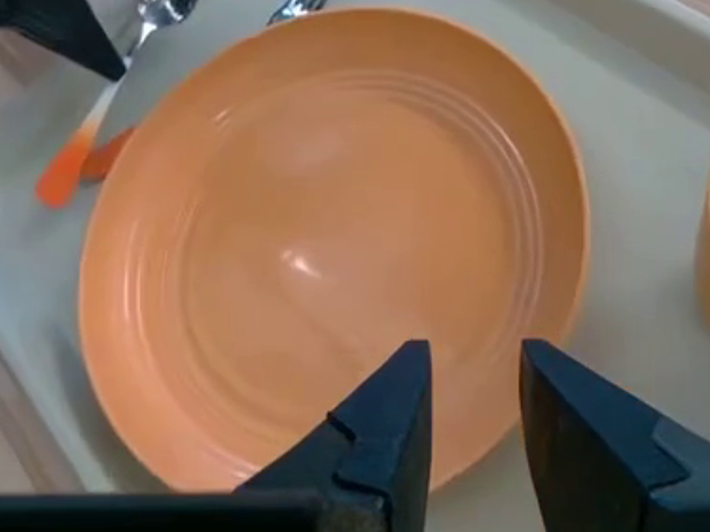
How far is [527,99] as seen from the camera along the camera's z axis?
0.906ft

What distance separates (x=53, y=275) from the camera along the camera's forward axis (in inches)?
14.76

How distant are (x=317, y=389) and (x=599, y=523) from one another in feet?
0.776

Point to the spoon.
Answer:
[144,21]

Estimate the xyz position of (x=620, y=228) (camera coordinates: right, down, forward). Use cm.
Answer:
(12.3, -1.8, 27.4)

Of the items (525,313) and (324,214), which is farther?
(324,214)

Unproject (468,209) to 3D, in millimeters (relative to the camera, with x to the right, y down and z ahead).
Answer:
(56, -28, 297)

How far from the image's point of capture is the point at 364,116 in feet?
1.080

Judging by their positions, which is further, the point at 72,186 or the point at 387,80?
the point at 72,186

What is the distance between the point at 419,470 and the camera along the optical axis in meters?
0.077

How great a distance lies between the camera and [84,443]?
31.2cm

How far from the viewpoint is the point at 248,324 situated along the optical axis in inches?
12.73

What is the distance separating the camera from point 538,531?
248mm

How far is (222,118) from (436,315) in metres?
0.161

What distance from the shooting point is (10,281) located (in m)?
0.377

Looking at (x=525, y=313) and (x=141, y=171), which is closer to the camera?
(x=525, y=313)

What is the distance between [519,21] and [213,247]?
0.206m

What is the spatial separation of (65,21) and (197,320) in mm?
168
